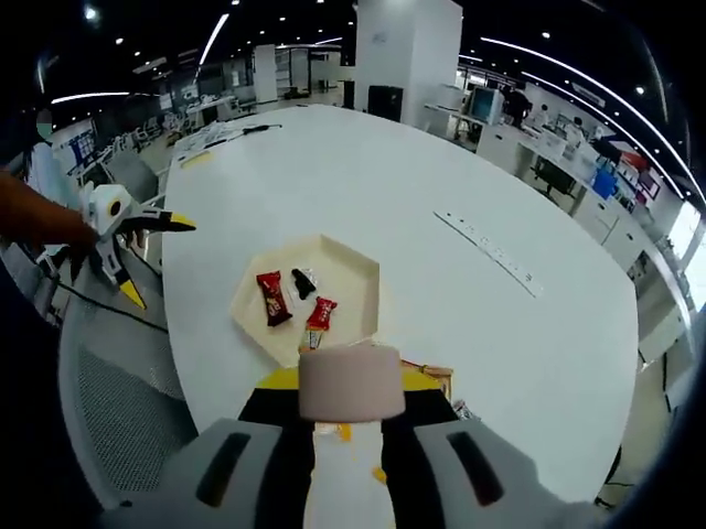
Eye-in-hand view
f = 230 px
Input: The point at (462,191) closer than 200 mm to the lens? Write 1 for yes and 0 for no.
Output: 0
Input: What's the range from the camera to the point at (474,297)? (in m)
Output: 0.348 m from the camera.
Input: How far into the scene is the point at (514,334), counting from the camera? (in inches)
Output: Roughly 11.7 in from the viewpoint.
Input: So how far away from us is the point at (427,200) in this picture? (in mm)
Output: The camera is 541 mm from the point at (427,200).
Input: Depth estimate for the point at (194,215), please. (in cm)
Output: About 48.6 cm from the camera.
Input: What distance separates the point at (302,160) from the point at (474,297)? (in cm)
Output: 63.1 cm or so.
